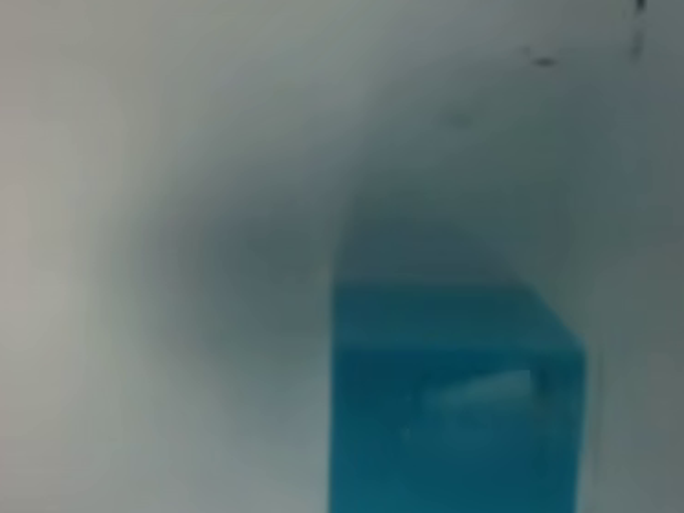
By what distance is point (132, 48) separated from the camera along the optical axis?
0.659ft

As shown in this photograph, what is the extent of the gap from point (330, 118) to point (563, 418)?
0.069m

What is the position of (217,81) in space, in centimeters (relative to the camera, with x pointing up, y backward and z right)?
(3.1, -20.2, -2.2)

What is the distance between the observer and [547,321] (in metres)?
0.198

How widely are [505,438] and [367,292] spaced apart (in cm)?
4.6

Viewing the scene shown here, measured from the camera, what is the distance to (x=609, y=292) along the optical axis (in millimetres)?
209

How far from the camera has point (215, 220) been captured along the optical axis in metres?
0.206

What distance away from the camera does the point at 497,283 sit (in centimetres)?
20.9

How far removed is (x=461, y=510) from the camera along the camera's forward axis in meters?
0.175

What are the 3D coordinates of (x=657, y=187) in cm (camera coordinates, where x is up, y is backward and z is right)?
(1.3, -20.7, 5.9)

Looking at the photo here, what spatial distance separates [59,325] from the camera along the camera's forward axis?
0.681 feet

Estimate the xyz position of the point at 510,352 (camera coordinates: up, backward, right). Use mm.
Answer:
(-15, -171, 26)

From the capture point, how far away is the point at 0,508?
8.35 inches

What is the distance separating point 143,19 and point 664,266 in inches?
4.15

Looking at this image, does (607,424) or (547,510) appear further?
(607,424)

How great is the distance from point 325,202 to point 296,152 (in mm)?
10

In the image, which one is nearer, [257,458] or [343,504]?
[343,504]

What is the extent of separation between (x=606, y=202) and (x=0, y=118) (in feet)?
0.360

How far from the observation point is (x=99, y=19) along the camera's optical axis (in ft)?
0.656

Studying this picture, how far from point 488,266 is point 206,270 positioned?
0.172 feet
